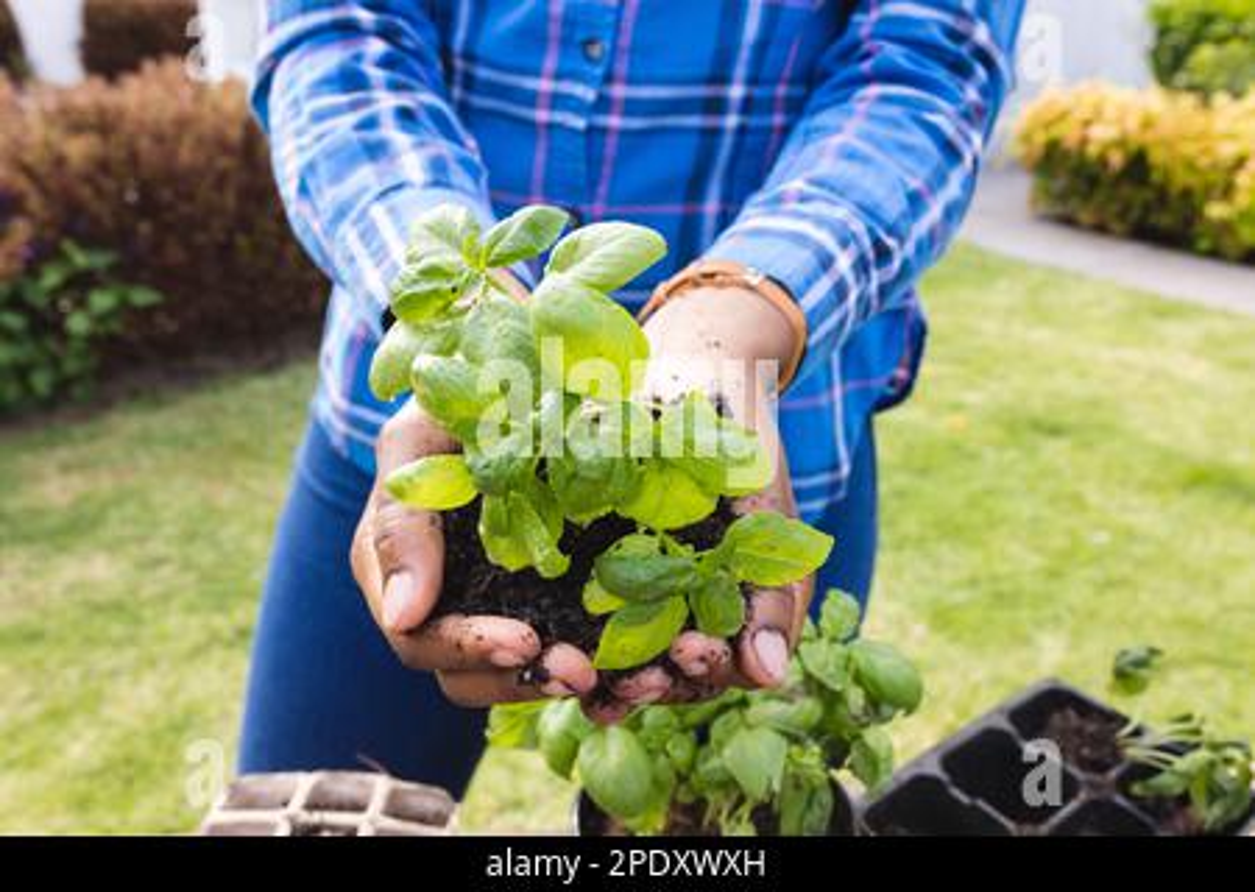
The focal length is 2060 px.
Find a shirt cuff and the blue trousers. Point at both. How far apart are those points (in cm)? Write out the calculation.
Shirt cuff: at (804, 271), depth ≈ 115.0 cm
Blue trousers: at (352, 659), depth ≈ 137.9 cm
Difference in the image plane ≈ 37.2 cm
Depth difference = 137.9 - 115.0 = 22.9 cm
Total distance = √(difference in the image plane² + depth difference²) = √(37.2² + 22.9²) = 43.7 cm
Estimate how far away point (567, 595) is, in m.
1.039
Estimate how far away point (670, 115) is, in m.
1.290
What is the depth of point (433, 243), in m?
0.985
